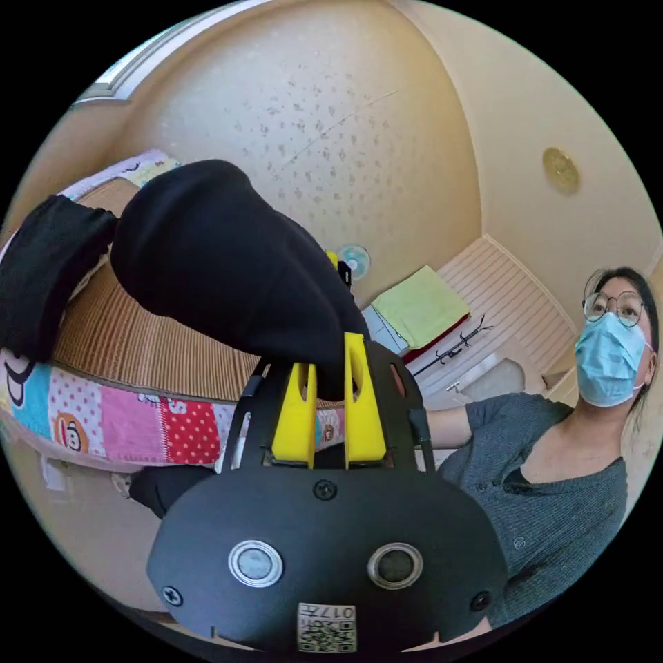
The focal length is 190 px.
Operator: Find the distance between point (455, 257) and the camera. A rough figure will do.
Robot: 9 ft
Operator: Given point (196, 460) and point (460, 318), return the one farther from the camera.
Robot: Point (460, 318)
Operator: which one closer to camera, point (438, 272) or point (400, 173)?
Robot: Point (400, 173)
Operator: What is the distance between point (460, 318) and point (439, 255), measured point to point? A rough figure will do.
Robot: 4 ft
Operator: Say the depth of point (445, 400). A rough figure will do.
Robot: 8 ft
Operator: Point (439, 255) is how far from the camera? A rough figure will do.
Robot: 9 ft
